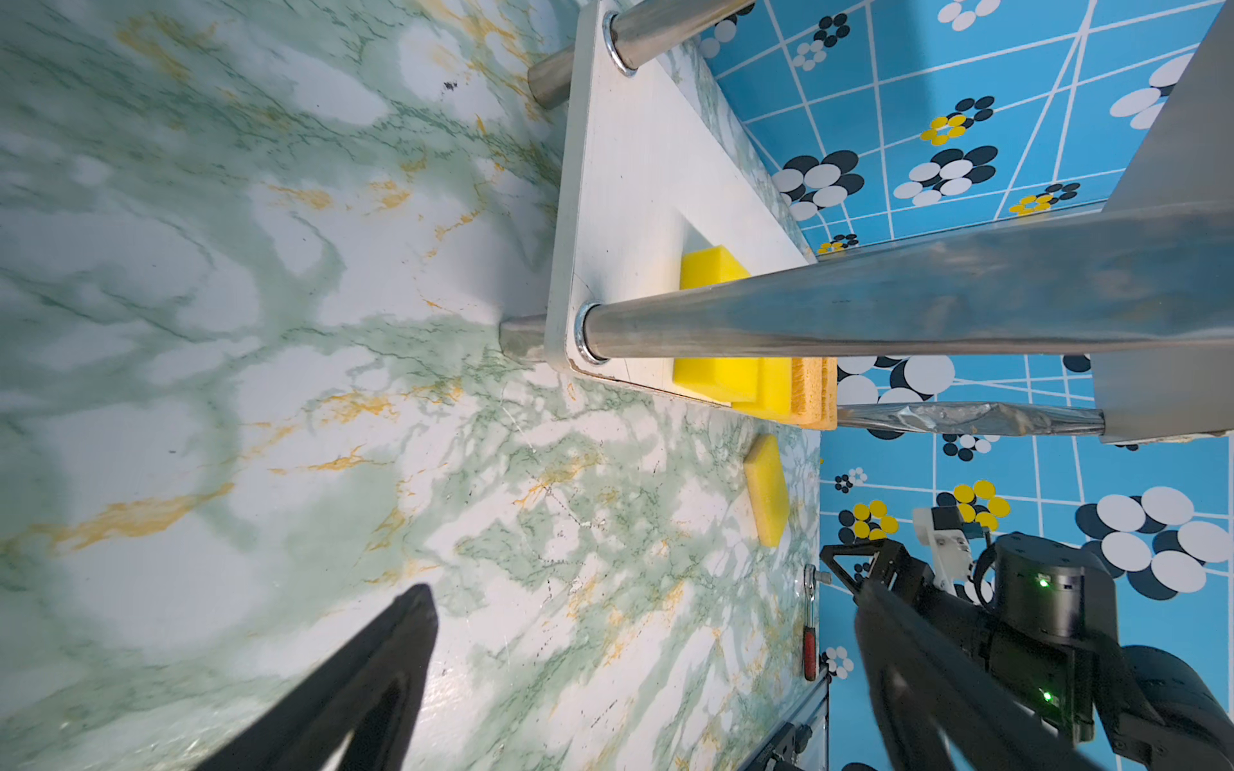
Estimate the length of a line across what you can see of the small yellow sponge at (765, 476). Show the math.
Actual size ≈ 14.0 cm
Opposite edges: (757, 437), (779, 543)
Size in pixels = √((779 − 757)² + (543 − 437)²) = 108 px
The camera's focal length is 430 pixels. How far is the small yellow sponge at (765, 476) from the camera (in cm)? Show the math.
Distance from the camera = focal length × actual size / size in pixels = 430 × 14.0 / 108 = 55.7 cm
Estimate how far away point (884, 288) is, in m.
0.136
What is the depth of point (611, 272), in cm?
23.0
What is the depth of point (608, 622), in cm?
31.1
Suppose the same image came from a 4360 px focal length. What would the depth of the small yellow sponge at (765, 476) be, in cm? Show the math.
Distance from the camera = focal length × actual size / size in pixels = 4360 × 14.0 / 108 = 565.2 cm
